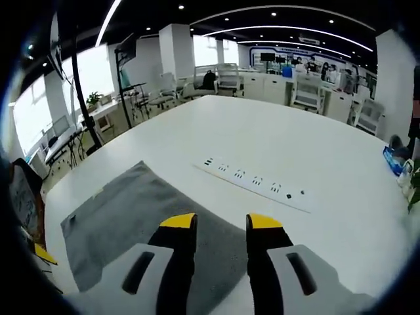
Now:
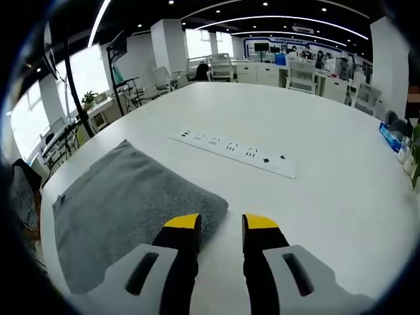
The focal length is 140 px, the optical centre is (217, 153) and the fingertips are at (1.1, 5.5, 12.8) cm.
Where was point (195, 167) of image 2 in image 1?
[224, 202]
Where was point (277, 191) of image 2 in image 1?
[296, 225]
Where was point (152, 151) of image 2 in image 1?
[173, 179]
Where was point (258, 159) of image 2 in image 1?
[282, 194]
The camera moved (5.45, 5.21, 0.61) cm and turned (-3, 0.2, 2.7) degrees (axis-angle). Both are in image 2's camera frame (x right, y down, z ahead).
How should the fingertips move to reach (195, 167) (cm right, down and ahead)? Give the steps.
In image 1: (224, 202)
Lens distortion: small
With the camera's turn undone = (224, 202) rotated by (3, -0.2, -2.7) degrees = (225, 194)
Disparity in x = 225 - 195 = 30 px
Pixels from centre = 225 - 217 = 8 px
Depth = (focal length * move right - pixels from centre * move ahead) / disparity = (140 * 5.45 - 8 * 0.61) / 30 = (763 - 4.88) / 30 = 758.12 / 30 = 25.3 cm
Right of the camera = (x - centre x) * depth / focal length = (195 - 217) * 25.3 / 140 = -4.0 cm
Down from the camera = (y - centre y) * depth / focal length = (167 - 153) * 25.3 / 140 = 2.5 cm
Offset = (right, down, depth) - fingertips = (-4.0, 2.5, 25.3) - (1.1, 5.5, 12.8) = (-5.1, -3.0, 12.5) cm
Between the fingers? no
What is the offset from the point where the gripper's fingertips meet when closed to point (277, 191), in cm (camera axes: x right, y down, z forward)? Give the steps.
In image 1: (296, 225)
Lens distortion: too large to triangulate
Estimated depth ~ 18.5 cm
Right of the camera ~ 8.7 cm
Down from the camera ~ 5.5 cm
Offset = (right, down, depth) - fingertips = (8.7, 5.5, 18.5) - (1.1, 5.5, 12.8) = (7.6, 0.0, 5.7) cm
Between the fingers? no
